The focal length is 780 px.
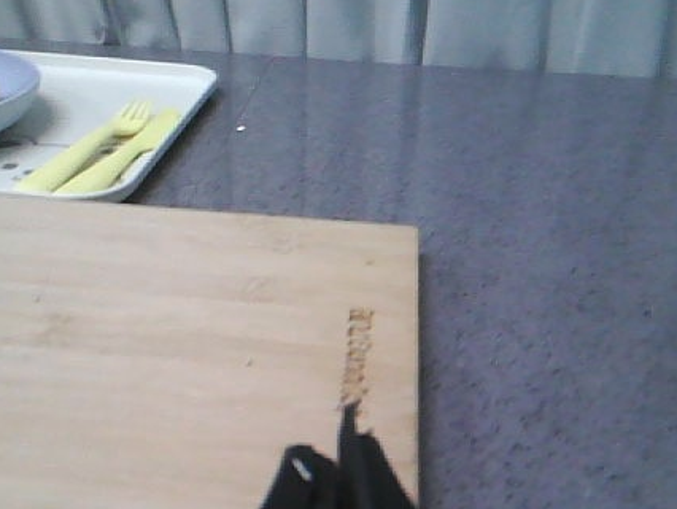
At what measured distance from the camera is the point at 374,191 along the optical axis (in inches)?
18.87

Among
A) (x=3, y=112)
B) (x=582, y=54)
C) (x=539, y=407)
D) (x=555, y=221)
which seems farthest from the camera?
(x=582, y=54)

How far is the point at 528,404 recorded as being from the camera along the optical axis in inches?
12.05

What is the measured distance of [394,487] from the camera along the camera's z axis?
3.76 inches

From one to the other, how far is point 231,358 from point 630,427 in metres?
0.153

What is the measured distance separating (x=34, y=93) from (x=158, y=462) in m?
0.349

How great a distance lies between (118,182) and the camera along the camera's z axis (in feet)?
1.500

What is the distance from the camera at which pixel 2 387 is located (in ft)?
0.904

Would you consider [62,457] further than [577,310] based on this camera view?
No

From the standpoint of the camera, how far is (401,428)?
10.46 inches

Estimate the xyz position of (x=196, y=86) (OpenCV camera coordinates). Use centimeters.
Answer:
(-11.4, -13.3, 62.9)

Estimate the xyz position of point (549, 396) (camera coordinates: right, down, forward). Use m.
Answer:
(0.083, 0.056, 0.311)

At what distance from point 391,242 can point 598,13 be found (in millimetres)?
420

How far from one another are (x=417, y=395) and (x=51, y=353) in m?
0.138

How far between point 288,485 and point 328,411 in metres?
0.177

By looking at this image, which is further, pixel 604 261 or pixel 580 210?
pixel 580 210

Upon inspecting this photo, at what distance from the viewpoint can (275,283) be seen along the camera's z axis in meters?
0.345

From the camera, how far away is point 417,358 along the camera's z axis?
302 millimetres

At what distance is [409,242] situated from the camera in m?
0.384

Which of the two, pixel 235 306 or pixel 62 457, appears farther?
pixel 235 306

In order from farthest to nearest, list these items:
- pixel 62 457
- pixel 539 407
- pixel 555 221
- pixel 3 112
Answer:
1. pixel 3 112
2. pixel 555 221
3. pixel 539 407
4. pixel 62 457

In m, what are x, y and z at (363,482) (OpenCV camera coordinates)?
(0.003, 0.028, 0.096)

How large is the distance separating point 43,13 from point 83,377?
22.69 inches
